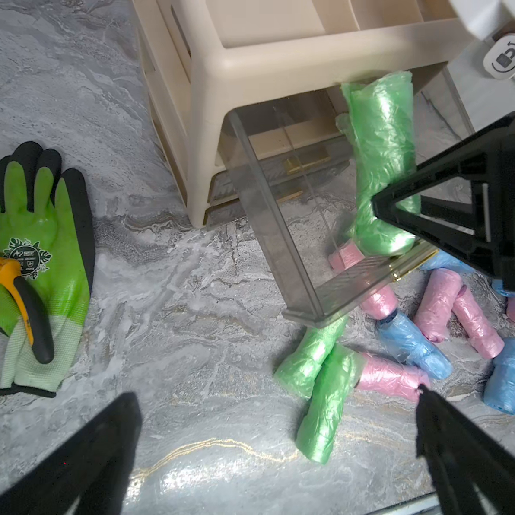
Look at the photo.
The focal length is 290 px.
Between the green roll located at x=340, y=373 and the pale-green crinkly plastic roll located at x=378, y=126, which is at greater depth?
The green roll is further.
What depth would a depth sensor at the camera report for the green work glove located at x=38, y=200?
Looks like 30.3 centimeters.
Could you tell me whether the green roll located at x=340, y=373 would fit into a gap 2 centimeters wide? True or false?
False.
